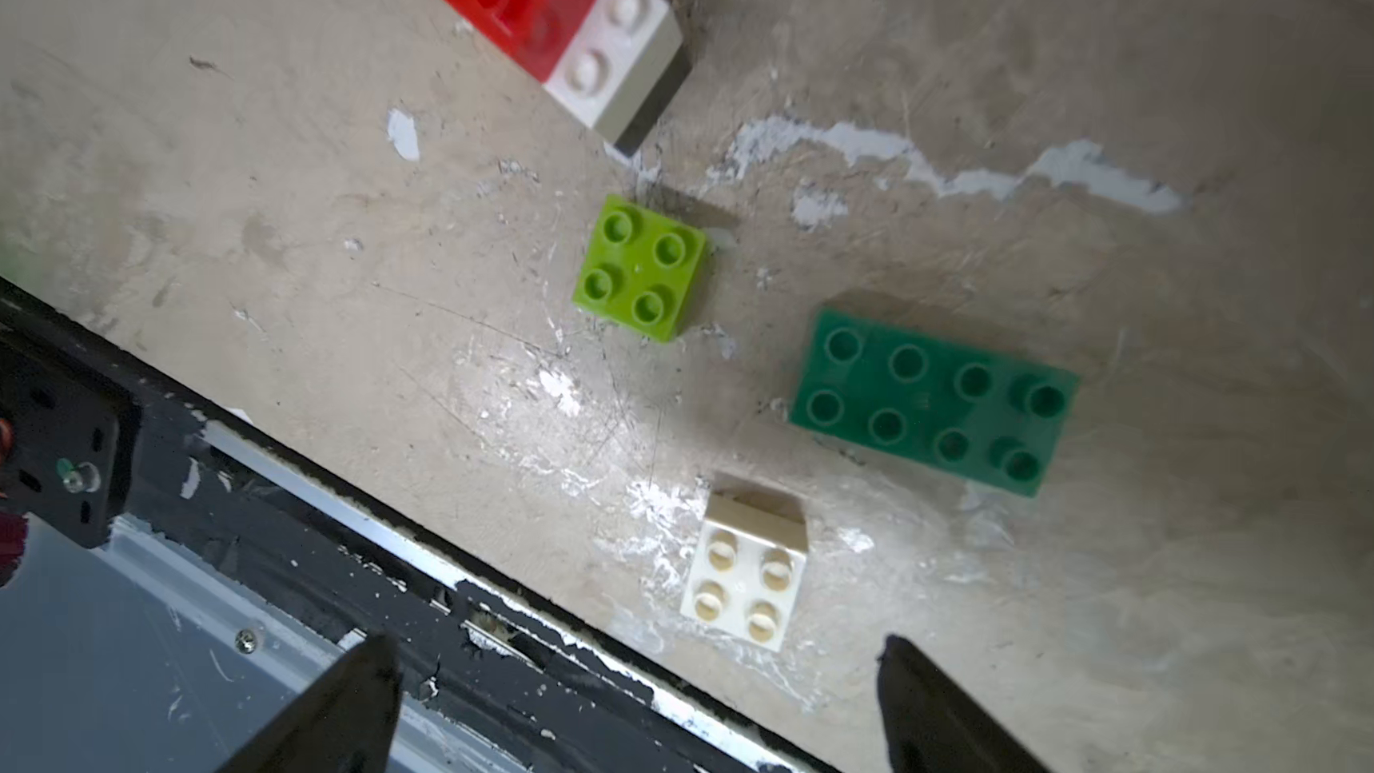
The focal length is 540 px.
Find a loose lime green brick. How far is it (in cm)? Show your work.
Position in the image: (644, 267)
Edges: (588, 249), (690, 290)
Apparent span = √((690 − 588)² + (290 − 249)²) = 110 px
True span ≈ 3.2 cm
Depth = focal length × true span / apparent span = 540 × 3.2 / 110 = 15.7 cm
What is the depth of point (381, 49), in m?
0.188
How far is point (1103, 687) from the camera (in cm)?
15.8
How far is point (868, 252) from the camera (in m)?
0.158
